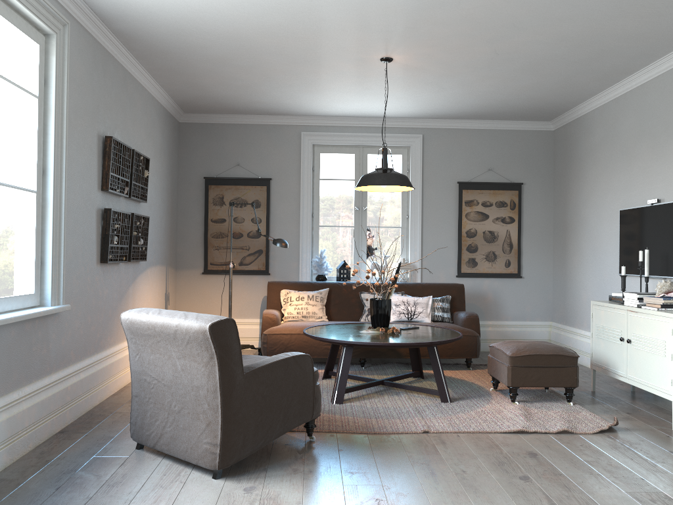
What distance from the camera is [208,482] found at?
2815 mm

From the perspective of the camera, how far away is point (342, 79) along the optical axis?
538 cm

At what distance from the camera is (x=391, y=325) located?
5.22 metres

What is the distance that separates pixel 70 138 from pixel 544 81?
4051 mm

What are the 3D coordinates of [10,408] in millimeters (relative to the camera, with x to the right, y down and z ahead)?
(-1710, 839, 3060)

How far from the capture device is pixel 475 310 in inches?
274

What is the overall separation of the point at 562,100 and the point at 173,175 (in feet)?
14.0

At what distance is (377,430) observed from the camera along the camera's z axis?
367 centimetres

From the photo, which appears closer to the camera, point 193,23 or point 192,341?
point 192,341

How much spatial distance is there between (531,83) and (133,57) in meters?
3.55

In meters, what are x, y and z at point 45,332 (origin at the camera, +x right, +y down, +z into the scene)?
(-1.74, 0.50, 3.49)

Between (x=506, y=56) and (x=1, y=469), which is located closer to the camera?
(x=1, y=469)

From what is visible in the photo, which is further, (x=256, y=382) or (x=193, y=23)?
(x=193, y=23)

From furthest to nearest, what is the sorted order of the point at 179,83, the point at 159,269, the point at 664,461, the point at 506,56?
1. the point at 159,269
2. the point at 179,83
3. the point at 506,56
4. the point at 664,461

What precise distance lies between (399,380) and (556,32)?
3.05 m

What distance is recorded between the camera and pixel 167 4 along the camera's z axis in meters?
3.83

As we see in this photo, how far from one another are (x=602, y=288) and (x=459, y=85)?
8.05 ft

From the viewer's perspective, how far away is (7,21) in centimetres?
310

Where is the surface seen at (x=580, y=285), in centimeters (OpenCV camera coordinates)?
(262, 39, 626)

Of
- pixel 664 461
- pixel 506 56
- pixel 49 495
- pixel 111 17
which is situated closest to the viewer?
pixel 49 495

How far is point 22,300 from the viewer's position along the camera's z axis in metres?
3.28

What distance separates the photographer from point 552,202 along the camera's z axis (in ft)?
23.0

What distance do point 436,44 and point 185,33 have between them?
1.90m
